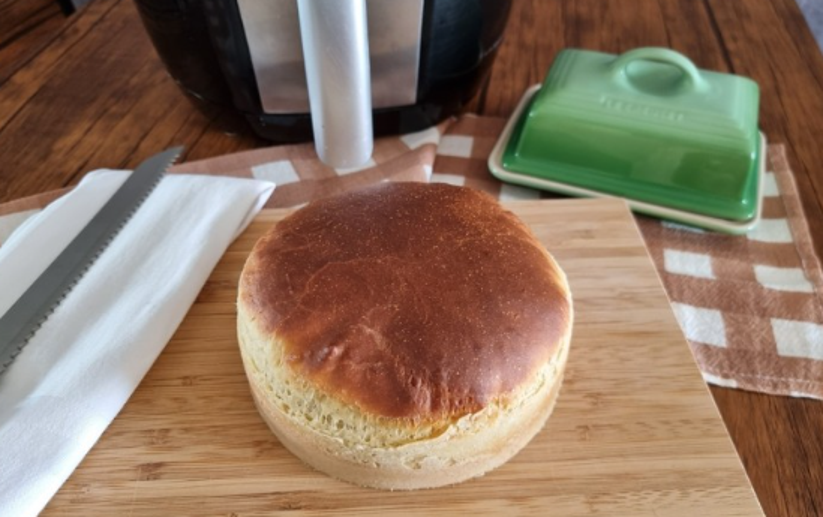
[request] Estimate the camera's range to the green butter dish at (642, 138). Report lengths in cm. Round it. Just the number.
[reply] 58
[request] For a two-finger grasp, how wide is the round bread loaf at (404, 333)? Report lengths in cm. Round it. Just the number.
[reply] 16
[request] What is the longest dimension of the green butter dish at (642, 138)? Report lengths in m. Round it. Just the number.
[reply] 0.17
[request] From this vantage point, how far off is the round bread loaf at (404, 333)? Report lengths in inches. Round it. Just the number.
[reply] 16
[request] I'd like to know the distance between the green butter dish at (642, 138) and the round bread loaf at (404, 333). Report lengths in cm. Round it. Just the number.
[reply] 26
